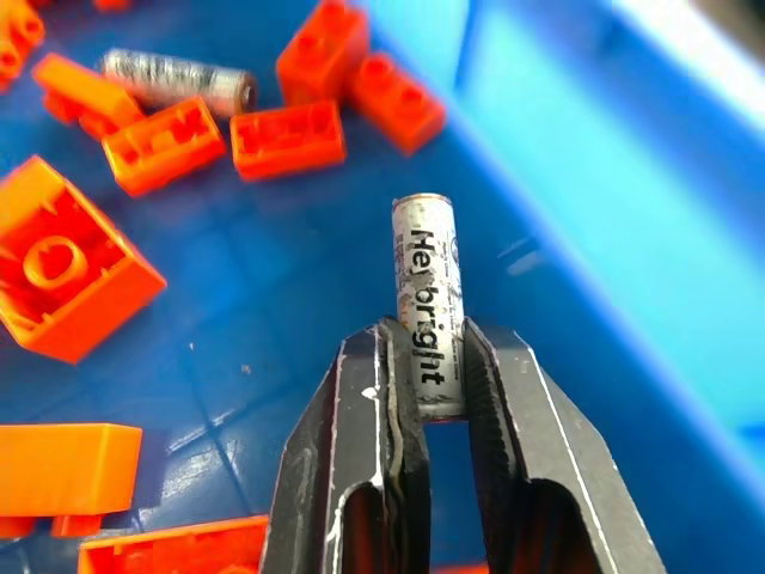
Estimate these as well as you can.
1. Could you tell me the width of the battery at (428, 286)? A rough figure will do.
14 mm
